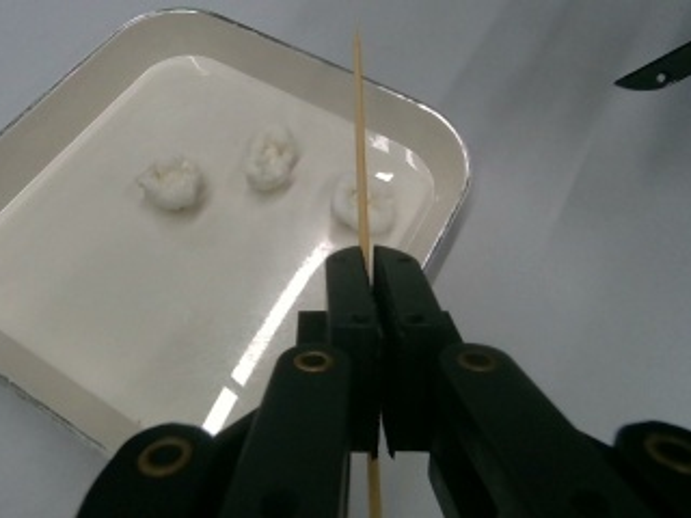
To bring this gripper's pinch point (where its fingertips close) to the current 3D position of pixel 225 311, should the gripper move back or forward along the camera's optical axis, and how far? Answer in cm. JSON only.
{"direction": "forward", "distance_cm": 3.8}

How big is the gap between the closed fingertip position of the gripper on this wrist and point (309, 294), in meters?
0.046

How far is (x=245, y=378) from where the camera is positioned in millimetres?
143

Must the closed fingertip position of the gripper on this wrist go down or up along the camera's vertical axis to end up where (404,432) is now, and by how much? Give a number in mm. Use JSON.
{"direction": "down", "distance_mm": 22}

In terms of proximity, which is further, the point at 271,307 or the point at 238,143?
the point at 238,143

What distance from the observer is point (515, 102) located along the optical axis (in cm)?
20.2

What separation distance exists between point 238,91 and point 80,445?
14.2 centimetres

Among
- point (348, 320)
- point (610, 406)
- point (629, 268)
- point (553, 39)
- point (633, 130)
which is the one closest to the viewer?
point (348, 320)

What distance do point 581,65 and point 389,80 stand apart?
3.45 inches

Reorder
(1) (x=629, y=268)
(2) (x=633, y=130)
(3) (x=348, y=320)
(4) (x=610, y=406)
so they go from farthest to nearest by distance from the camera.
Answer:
(2) (x=633, y=130), (1) (x=629, y=268), (4) (x=610, y=406), (3) (x=348, y=320)

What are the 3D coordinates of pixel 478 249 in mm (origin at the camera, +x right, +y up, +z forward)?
(47, 3, 170)

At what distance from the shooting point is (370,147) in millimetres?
183

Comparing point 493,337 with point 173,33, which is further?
point 173,33

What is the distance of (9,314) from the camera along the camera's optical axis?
5.72 inches

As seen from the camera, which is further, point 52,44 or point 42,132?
point 52,44

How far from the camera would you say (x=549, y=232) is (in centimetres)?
17.5

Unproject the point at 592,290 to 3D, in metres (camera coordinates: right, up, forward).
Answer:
(0.085, -0.011, 0.166)

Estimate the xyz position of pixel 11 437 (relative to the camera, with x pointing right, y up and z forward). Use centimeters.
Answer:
(-9.9, -5.3, 13.2)

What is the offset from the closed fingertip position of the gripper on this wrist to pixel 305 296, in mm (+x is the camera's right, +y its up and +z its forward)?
(-17, -6, 42)

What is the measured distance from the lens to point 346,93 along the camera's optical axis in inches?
7.16

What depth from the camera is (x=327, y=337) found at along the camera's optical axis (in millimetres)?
82

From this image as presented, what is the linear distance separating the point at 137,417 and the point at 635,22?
0.895 ft

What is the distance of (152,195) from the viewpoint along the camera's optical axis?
156 mm

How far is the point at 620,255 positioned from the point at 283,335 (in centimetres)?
12.3

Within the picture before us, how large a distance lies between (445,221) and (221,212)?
0.078 meters

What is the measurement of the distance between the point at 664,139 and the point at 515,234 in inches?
3.27

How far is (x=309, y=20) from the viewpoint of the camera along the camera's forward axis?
0.216 m
